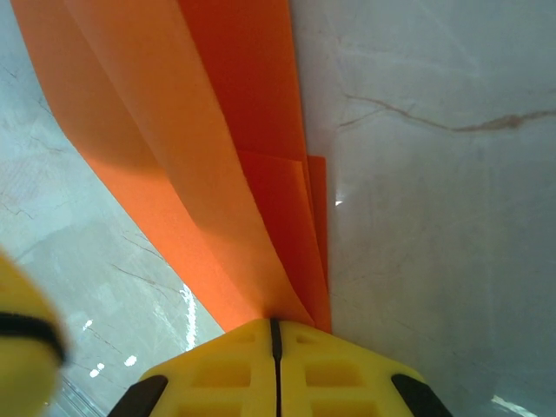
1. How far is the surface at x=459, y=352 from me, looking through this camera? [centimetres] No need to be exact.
6 cm.
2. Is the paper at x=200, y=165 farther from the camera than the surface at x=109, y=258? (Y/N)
N.
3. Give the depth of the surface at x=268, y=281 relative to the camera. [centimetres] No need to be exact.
8 cm.
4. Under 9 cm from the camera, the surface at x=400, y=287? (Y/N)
Y.
